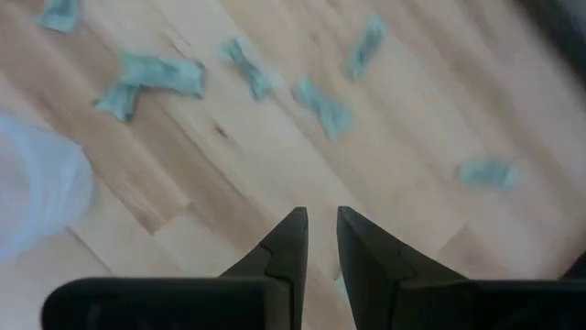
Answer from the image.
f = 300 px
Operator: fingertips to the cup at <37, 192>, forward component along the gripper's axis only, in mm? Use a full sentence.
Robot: The remaining forward travel before the fingers are even with the cup at <37, 192> is 54 mm.
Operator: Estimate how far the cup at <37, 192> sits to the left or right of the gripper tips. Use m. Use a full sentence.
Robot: The off-center distance of the cup at <37, 192> from the gripper centerline is 0.155 m to the left.
